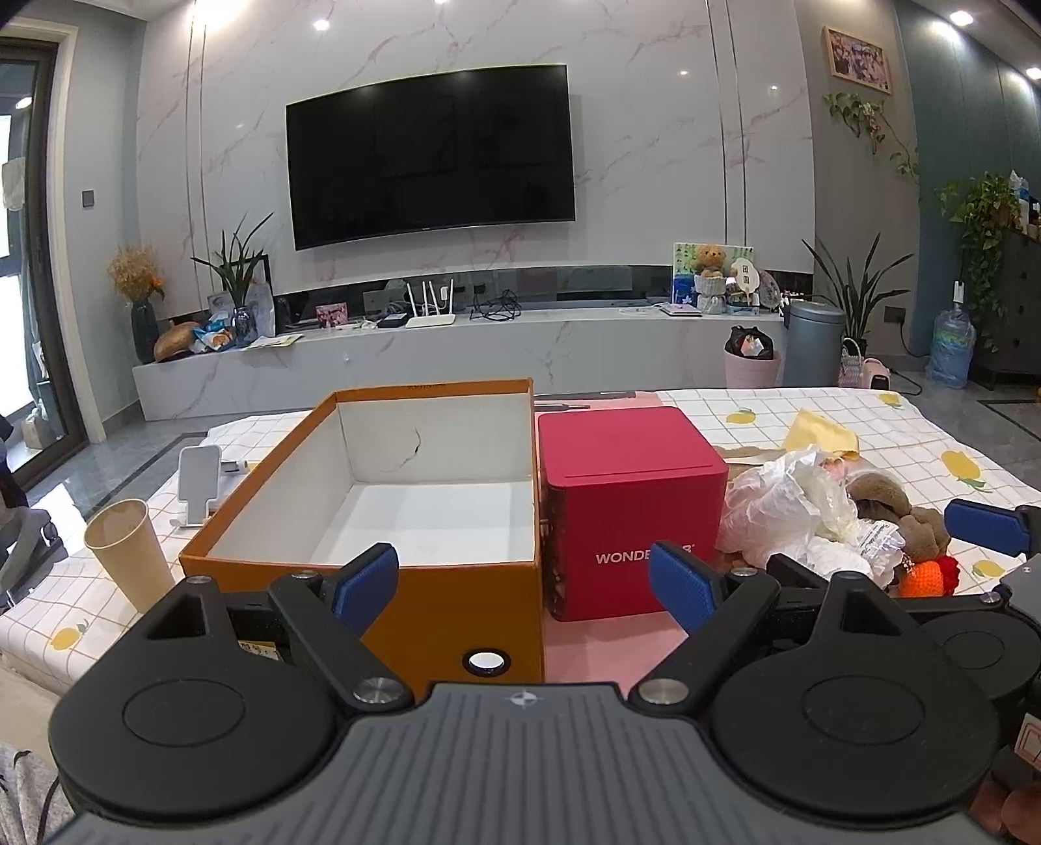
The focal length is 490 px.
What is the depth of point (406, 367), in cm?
187.1
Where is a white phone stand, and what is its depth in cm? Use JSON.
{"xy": [199, 481], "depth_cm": 45.7}
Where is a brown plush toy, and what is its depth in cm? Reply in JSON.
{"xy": [885, 494], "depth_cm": 31.6}
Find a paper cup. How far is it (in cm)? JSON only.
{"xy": [127, 553], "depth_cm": 28.7}
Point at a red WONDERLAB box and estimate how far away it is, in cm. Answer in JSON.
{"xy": [632, 494], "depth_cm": 28.9}
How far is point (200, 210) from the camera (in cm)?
178.4
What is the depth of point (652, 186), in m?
1.796
